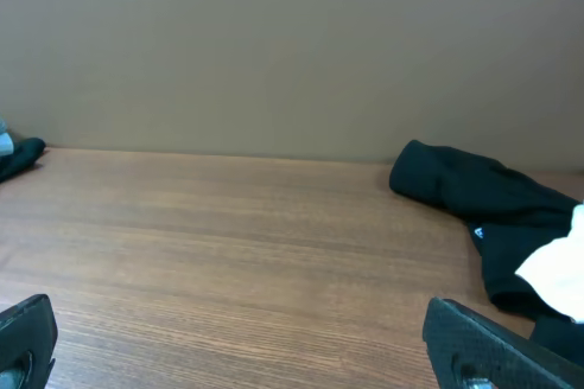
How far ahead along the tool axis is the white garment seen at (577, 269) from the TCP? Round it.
0.16 m
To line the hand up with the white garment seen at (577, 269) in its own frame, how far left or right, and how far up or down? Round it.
right: 0.25 m, down: 0.11 m
